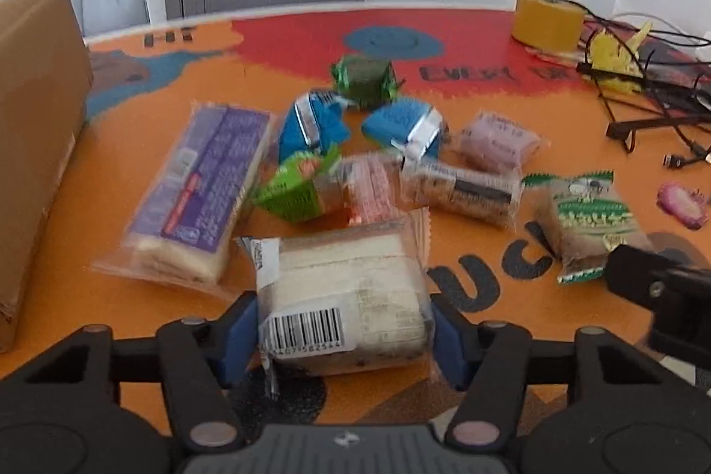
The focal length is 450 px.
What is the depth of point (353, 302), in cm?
13.1
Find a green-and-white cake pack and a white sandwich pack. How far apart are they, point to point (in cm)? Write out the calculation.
Green-and-white cake pack: pixel (585, 216), depth ≈ 19.5 cm
White sandwich pack: pixel (346, 299), depth ≈ 13.3 cm
Gap across the image ≈ 11.8 cm
Depth gap = 19.5 - 13.3 = 6.2 cm
Distance = √(gap across the image² + depth gap²) = √(11.8² + 6.2²) = 13.3 cm
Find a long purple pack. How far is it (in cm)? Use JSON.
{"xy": [200, 183], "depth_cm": 19.0}
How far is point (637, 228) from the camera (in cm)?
18.8
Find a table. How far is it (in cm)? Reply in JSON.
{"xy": [292, 8], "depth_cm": 47.1}
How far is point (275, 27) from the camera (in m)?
0.417
